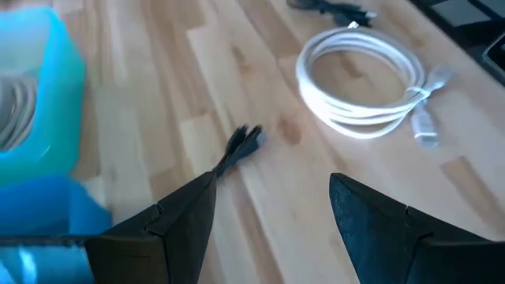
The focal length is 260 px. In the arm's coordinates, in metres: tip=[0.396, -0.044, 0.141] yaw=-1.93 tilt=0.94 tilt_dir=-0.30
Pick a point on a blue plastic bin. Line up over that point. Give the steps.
Blue plastic bin: pixel (37, 42)
Spot straight below the gripper: (277, 252)
Error right in the image ≈ -0.284 m
Error up in the image ≈ 0.231 m
Image right, in the arm's axes = (cos(yaw), sin(yaw)) = (cos(-1.93), sin(-1.93)) = (-0.352, -0.936)
Image up, in the arm's axes = (-sin(yaw), cos(yaw)) = (0.936, -0.352)
Move = error right · image right + error up · image up = -0.284 · (-0.352, -0.936) + 0.231 · (0.936, -0.352) = (0.316, 0.185) m
Goal = tip + move = (0.396, -0.044) + (0.316, 0.185) = (0.712, 0.141) m
Length of the move = √(0.316² + 0.185²) = 0.366 m
Lined up before the move (within 0.02 m)? 0.366 ≥ 0.02, so no
